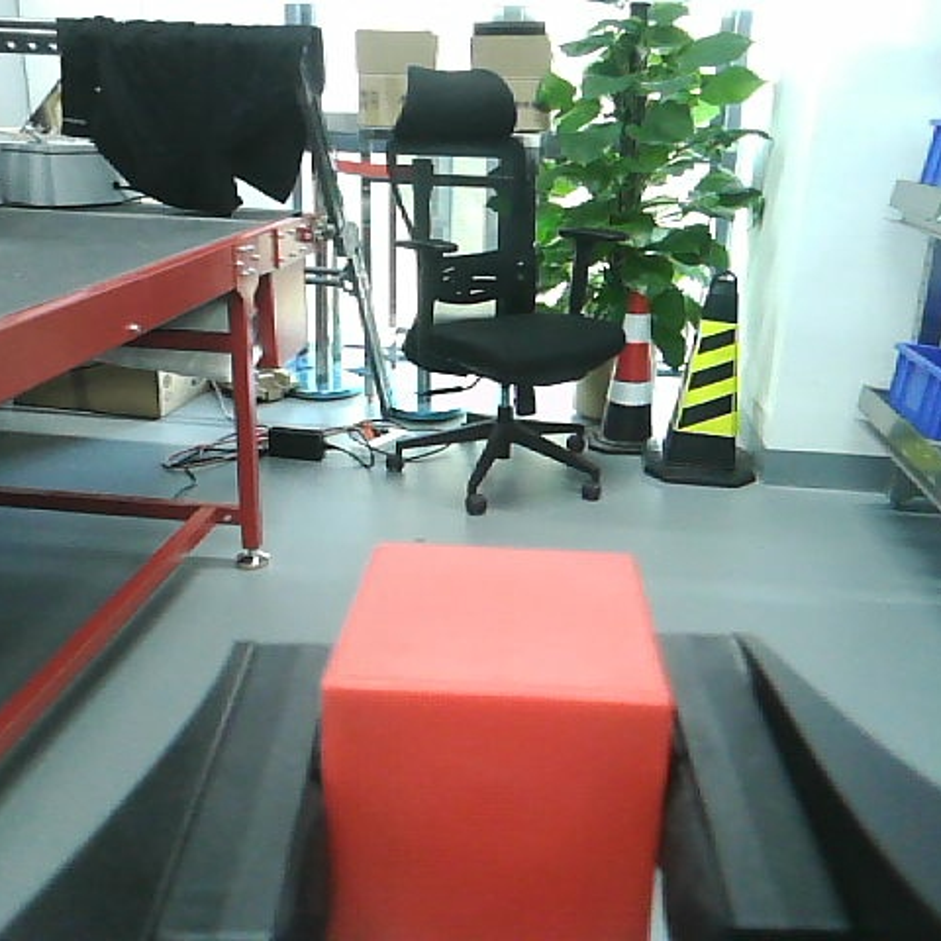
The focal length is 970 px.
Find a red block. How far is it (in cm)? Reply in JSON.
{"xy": [496, 710], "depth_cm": 8.4}
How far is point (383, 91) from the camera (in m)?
3.11
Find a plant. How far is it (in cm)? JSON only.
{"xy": [642, 142], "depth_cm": 288.9}
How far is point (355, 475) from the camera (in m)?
2.82
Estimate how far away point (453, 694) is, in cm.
8.4
